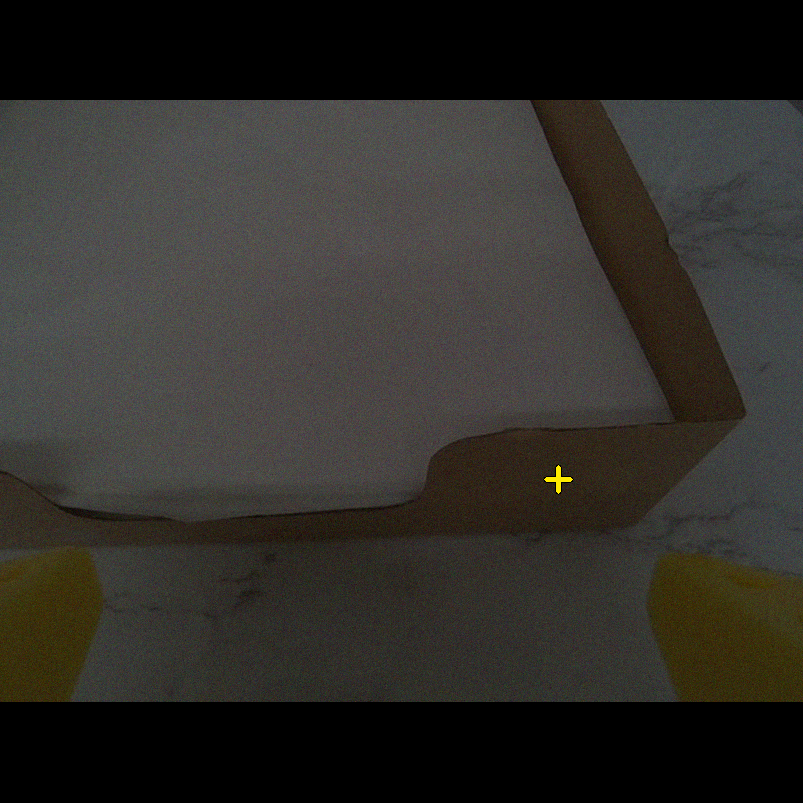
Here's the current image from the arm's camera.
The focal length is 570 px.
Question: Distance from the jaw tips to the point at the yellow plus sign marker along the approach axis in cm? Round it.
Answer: 3

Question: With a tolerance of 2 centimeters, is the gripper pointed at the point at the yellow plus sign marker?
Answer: No.

